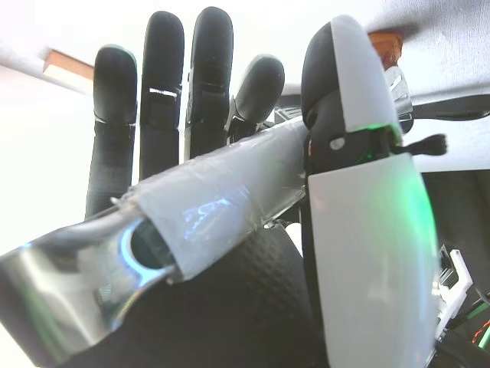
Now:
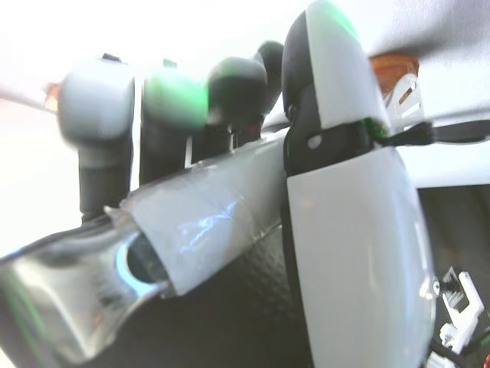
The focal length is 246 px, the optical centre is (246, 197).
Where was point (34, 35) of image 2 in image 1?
out of view
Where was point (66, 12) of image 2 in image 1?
out of view
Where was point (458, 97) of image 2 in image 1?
[441, 80]
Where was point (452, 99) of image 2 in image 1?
[436, 81]
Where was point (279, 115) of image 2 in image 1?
hidden
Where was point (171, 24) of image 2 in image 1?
out of view
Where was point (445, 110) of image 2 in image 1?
[430, 93]
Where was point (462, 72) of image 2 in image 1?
[443, 53]
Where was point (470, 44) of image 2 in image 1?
[449, 24]
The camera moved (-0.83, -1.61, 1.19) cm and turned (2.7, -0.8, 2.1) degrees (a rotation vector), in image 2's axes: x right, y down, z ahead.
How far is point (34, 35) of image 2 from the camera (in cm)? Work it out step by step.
In image 1: out of view, so can't triangulate
Depth ~ 15.3 cm
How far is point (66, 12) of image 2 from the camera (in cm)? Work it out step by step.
In image 1: out of view, so can't triangulate
Depth ~ 13.8 cm
